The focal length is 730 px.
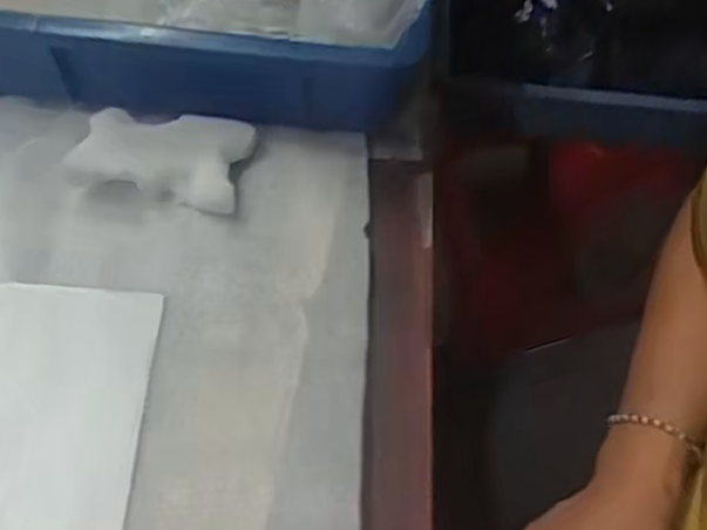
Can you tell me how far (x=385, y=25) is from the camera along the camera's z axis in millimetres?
428

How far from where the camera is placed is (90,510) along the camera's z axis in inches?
13.61

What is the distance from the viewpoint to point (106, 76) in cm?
43.0

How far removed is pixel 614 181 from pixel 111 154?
53.7 centimetres

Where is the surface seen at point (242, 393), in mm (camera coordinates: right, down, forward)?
(-57, 66, 377)

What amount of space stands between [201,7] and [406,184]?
0.186 metres

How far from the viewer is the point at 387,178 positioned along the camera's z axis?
17.60 inches

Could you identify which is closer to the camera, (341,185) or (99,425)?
(99,425)

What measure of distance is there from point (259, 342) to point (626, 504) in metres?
0.220

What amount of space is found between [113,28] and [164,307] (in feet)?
0.504

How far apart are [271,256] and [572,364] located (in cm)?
24.1

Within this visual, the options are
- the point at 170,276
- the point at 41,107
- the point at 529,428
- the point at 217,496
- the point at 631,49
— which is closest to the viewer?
the point at 217,496

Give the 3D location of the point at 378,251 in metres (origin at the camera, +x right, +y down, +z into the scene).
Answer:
(0.014, -0.008, 0.417)

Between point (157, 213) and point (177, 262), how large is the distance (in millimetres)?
34

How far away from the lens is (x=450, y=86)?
0.642 m

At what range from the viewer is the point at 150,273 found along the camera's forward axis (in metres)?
0.410

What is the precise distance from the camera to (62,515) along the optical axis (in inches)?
13.53

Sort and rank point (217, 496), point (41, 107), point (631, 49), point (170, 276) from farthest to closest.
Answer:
point (631, 49) > point (41, 107) > point (170, 276) > point (217, 496)

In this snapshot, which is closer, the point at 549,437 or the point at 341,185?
the point at 341,185

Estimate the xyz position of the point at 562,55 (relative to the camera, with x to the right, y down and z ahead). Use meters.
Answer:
(0.202, -0.203, 0.708)

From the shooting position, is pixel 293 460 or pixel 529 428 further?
pixel 529 428

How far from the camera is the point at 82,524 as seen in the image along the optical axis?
0.342 m

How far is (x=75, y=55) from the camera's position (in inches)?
16.51
